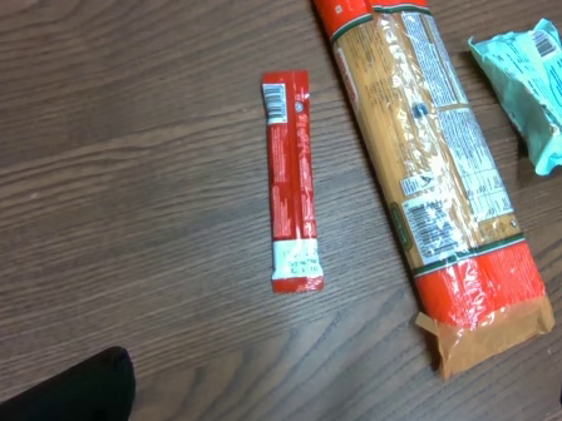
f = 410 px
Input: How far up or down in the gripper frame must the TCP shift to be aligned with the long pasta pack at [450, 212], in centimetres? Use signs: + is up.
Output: -3.8
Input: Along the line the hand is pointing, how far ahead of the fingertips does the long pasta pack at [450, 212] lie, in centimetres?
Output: 17.5
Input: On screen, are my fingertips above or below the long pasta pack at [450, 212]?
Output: below
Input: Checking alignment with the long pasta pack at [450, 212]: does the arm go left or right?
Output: right
